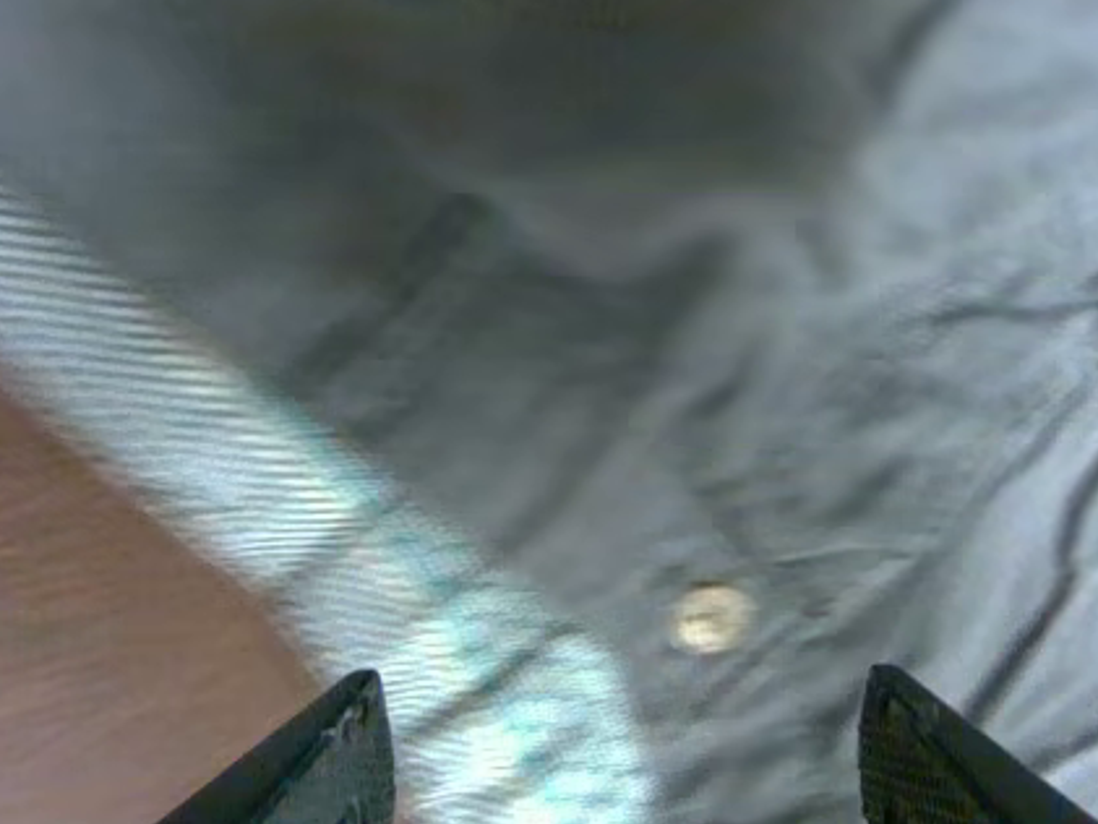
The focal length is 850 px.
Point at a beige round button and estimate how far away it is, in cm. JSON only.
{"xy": [713, 608], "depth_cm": 19.8}
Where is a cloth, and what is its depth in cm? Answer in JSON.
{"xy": [1031, 421], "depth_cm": 24.8}
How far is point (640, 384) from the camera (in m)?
0.180
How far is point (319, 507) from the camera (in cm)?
15.0
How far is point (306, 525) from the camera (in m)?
0.149
